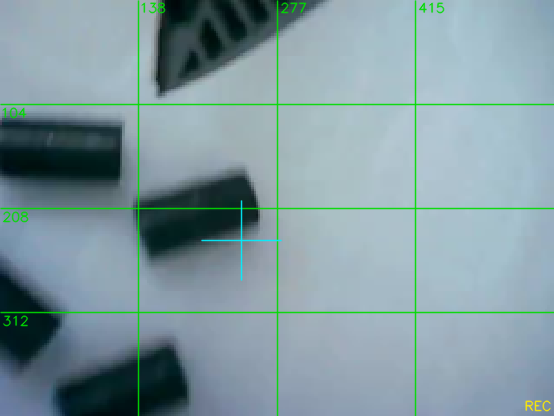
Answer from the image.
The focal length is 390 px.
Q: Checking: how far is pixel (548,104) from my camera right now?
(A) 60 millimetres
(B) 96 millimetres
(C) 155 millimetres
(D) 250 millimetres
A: D
